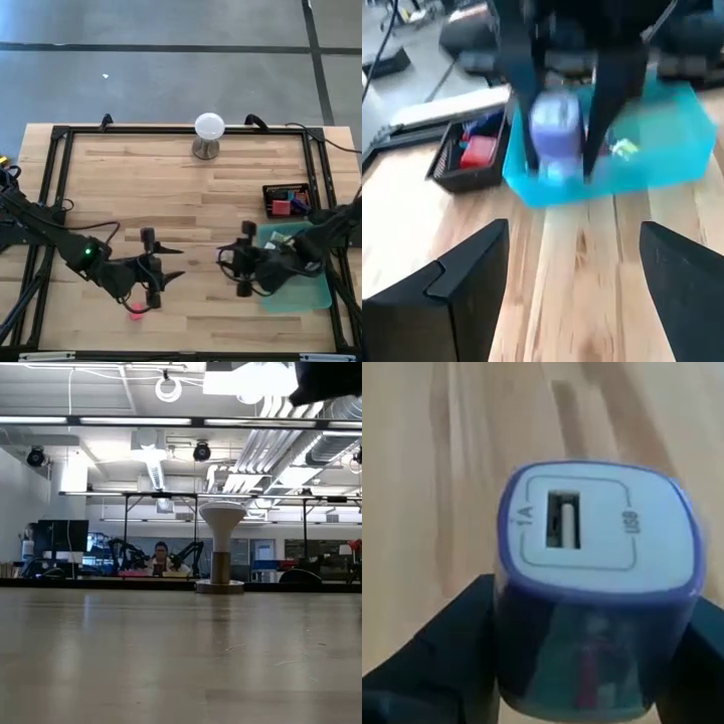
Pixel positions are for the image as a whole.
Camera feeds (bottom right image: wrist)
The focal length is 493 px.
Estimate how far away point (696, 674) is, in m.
0.075
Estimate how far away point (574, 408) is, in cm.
41.6
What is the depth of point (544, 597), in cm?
6.4
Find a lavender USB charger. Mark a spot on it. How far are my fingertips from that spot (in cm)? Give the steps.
Where the fingertips would meet: at (580, 589), depth ≈ 10.9 cm
Lavender USB charger: at (602, 586), depth ≈ 6.4 cm
Ahead = object depth - fingertip depth = 6.4 - 10.9 = -4.5 cm
Right of the fingertips ≈ -0.2 cm
Down from the fingertips ≈ -0.8 cm
Straight-line distance = sqrt(ahead^2 + right^2 + down^2) = sqrt((-4.5)^2 + (-0.2)^2 + (-0.8)^2) = 4.6 cm
